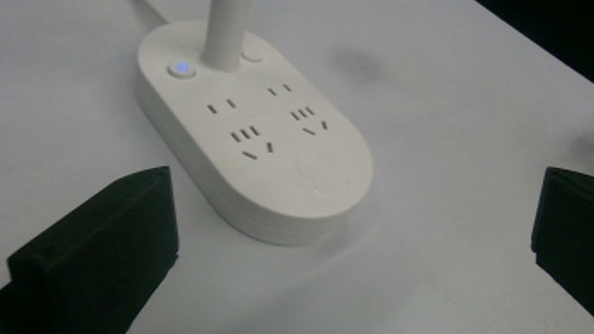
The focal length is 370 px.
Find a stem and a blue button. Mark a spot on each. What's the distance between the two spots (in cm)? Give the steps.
Stem: pixel (228, 2), depth ~ 20.2 cm
Blue button: pixel (182, 68), depth ~ 22.0 cm
Offset in the image plane ~ 4.5 cm
Depth offset = 22.0 - 20.2 = 1.8 cm
Total distance = sqrt(offset in the image plane**2 + depth offset**2) = sqrt(4.5**2 + 1.8**2) = 4.8 cm
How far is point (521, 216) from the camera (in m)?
0.290
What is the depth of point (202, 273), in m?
0.181
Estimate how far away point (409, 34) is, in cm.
43.9
